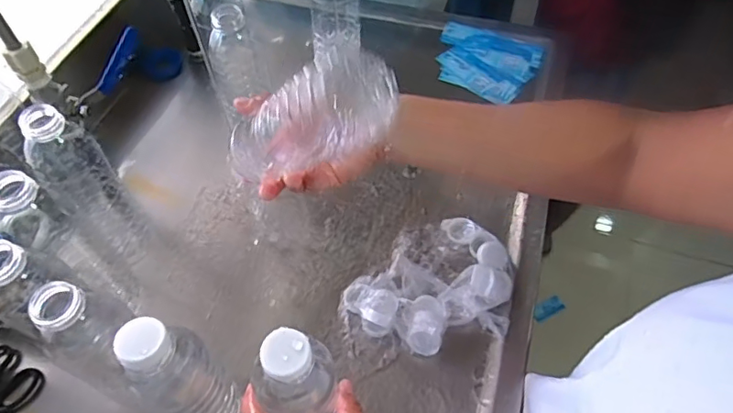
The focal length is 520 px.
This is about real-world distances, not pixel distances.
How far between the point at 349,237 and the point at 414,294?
0.107m

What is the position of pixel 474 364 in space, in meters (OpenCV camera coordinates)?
(0.108, 0.159, 0.527)

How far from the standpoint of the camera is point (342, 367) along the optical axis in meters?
0.524

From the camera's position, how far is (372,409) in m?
0.502

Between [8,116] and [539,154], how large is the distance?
1.701ft

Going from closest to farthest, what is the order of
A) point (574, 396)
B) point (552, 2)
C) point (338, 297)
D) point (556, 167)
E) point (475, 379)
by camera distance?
point (574, 396), point (556, 167), point (475, 379), point (338, 297), point (552, 2)

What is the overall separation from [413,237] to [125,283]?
0.322 m

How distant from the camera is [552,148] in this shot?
0.429m

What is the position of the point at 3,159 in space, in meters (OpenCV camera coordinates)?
(-0.384, -0.050, 0.555)

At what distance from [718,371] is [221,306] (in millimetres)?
451

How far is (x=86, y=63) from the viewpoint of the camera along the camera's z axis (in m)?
0.737

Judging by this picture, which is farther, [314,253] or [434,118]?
[314,253]

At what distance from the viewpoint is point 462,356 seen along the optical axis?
0.535 m

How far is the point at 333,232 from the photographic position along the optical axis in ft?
2.020

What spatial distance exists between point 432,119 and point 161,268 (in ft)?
1.174

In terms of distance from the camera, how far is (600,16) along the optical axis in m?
0.943

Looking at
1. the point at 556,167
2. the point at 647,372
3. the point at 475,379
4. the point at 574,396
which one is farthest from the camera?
the point at 475,379

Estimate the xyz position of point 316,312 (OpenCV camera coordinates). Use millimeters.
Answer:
(-53, 113, 562)

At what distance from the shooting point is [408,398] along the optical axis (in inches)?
20.00

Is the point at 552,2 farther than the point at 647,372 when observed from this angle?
Yes

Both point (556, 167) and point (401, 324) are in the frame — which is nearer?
point (556, 167)

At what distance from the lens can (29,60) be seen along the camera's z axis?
50.8cm

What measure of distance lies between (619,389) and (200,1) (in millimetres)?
549
